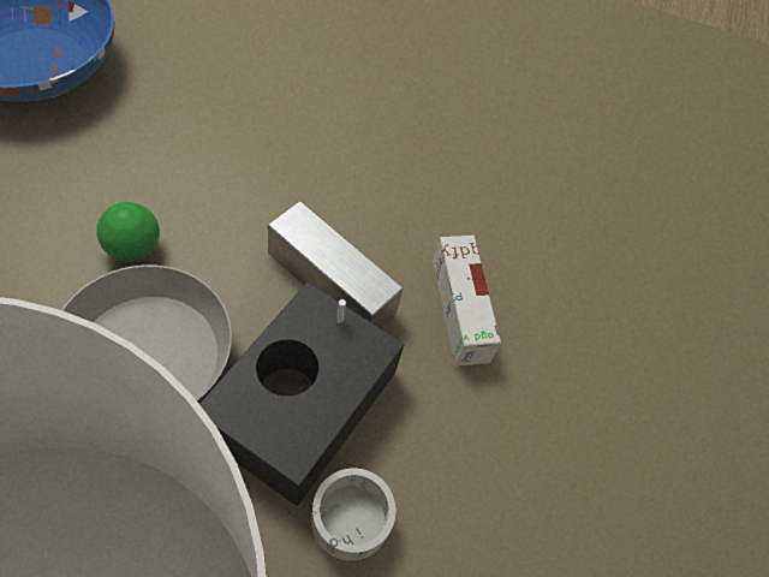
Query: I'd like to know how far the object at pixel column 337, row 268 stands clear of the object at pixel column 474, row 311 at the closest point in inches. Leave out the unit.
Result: 1.3
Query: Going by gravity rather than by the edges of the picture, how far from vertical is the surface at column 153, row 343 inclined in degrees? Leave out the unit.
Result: 90
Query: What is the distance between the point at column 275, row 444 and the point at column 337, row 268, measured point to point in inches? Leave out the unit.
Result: 4.9
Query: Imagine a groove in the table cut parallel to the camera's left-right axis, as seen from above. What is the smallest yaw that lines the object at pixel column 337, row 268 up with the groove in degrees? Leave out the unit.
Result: 42
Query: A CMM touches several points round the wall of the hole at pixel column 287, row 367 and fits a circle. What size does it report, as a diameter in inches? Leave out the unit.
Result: 1.4
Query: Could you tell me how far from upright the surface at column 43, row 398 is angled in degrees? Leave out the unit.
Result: 0
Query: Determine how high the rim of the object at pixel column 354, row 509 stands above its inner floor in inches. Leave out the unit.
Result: 0.8
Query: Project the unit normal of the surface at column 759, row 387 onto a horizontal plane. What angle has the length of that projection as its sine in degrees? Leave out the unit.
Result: 0
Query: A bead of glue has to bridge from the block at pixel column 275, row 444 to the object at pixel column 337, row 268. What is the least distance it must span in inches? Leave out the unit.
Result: 0.3
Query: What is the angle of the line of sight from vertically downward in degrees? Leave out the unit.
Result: 32
